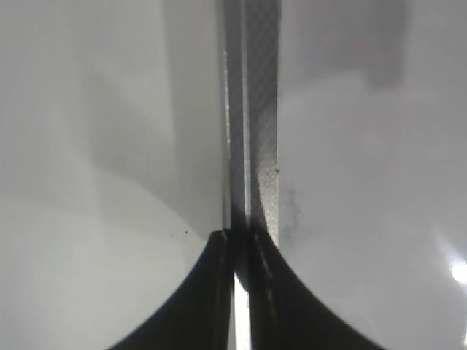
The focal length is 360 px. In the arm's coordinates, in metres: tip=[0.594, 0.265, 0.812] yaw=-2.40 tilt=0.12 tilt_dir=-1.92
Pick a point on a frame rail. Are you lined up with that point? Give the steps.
Frame rail: at (252, 109)
Going straight down, the gripper lands at: (238, 252)
Offset right in the picture ≈ 0.003 m
Offset up in the picture ≈ 0.052 m
Picture right, in the arm's axes = (cos(yaw), sin(yaw)) = (cos(-2.40), sin(-2.40)) = (-0.737, -0.675)
Picture up, in the arm's axes = (-sin(yaw), cos(yaw)) = (0.675, -0.737)
Move = offset right × picture right + offset up × picture up = 0.003 × (-0.737, -0.675) + 0.052 × (0.675, -0.737) = (0.033, -0.040) m
New position = tip + move = (0.594, 0.265) + (0.033, -0.040) = (0.627, 0.225) m
Distance to move = √(0.033² + (-0.040)²) = 0.052 m
Lined up (within 0.02 m)? 0.052 ≥ 0.02, so no
